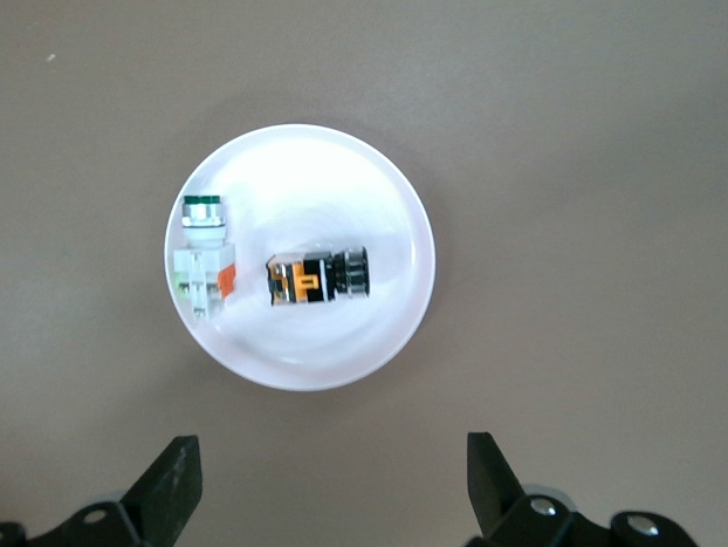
Query: Estimate the distance from the camera to the orange switch at <318, 277>. Report lengths in millimetres.
Result: 294 mm
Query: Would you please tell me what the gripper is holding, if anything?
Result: The gripper isn't holding anything; its fingers are apart with nothing between them.
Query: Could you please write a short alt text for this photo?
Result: Two small electrical-looking components rest on a white plate on a plain surface, with two dark gripper fingers at the bottom edge.
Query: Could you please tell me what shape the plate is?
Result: The plate is round.
